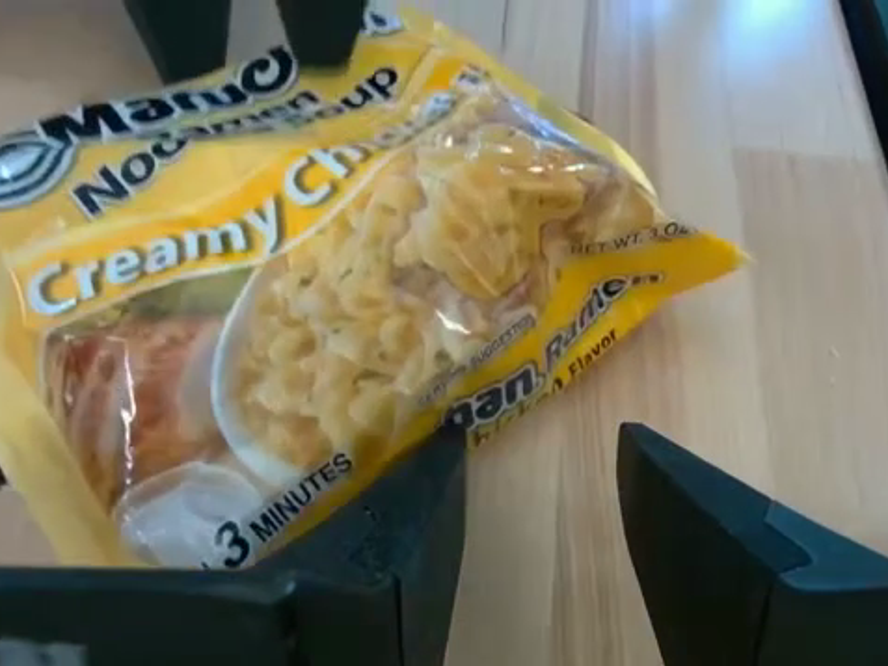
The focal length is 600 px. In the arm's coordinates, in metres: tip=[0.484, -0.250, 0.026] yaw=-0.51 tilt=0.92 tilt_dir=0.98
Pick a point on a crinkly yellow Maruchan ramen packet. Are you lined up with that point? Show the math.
Crinkly yellow Maruchan ramen packet: at (274, 266)
Spot straight below the gripper: (520, 490)
Gap right in the image ≈ -0.049 m
Gap up in the image ≈ 0.026 m
Image right, in the arm's axes = (cos(yaw), sin(yaw)) = (cos(-0.51), sin(-0.51)) = (0.873, -0.488)
Image up, in the arm's axes = (-sin(yaw), cos(yaw)) = (0.488, 0.873)
Move = gap right × image right + gap up × image up = -0.049 × (0.873, -0.488) + 0.026 × (0.488, 0.873) = (-0.030, 0.047) m
New position = tip + move = (0.484, -0.250) + (-0.030, 0.047) = (0.454, -0.203) m
Length of the move = √((-0.030)² + 0.047²) = 0.056 m
Lined up (within 0.02 m)? 0.056 ≥ 0.02, so no
